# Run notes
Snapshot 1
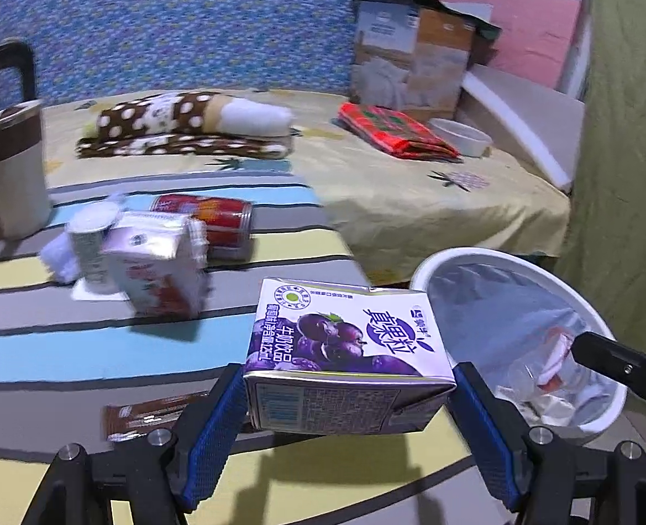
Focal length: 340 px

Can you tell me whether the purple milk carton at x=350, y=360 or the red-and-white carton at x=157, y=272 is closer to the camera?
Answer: Pretty sure it's the purple milk carton.
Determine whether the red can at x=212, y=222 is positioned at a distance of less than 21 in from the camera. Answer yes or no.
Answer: yes
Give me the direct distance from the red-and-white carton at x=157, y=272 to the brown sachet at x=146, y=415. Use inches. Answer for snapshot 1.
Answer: Best guess: 3 in.
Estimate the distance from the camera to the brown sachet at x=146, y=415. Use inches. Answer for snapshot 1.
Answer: I'd estimate 6 in.
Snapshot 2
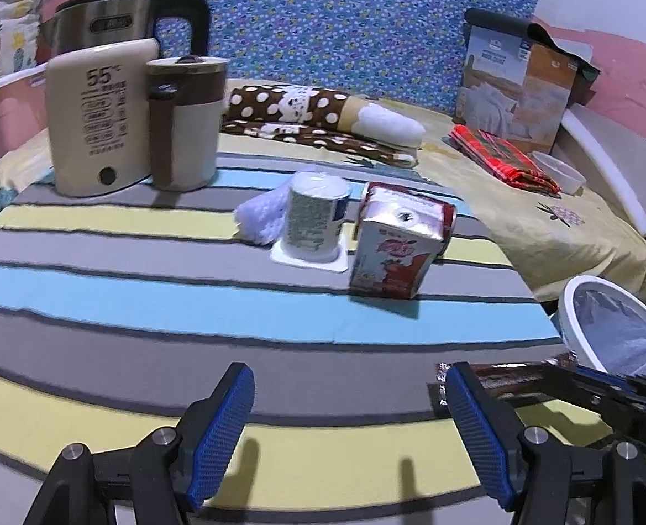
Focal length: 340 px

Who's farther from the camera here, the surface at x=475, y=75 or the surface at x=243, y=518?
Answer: The surface at x=475, y=75 is further.
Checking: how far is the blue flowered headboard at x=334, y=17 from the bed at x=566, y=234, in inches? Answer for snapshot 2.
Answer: approx 46 in
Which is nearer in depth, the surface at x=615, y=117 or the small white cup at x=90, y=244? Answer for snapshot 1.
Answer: The small white cup at x=90, y=244, I think.
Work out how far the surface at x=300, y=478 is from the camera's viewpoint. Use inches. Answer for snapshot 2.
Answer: About 5 in.
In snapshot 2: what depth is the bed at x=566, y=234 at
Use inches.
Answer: Roughly 25 in from the viewpoint.
